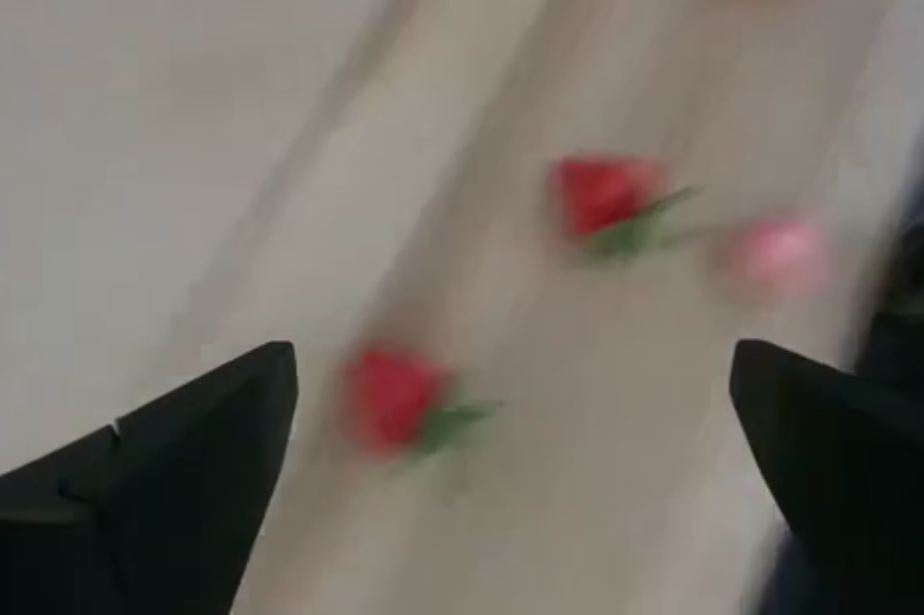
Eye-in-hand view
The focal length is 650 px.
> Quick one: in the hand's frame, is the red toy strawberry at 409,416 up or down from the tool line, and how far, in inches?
Move the gripper 2.2 inches down.
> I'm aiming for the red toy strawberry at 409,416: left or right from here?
Left, judging by the image.
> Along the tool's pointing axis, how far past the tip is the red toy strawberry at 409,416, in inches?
2.9 inches.
